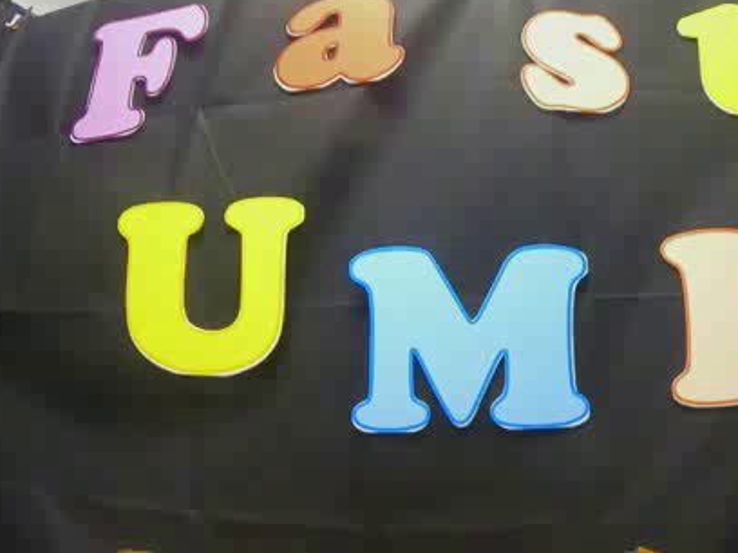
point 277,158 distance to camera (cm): 99
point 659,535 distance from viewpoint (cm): 75
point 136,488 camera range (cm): 90
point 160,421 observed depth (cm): 92
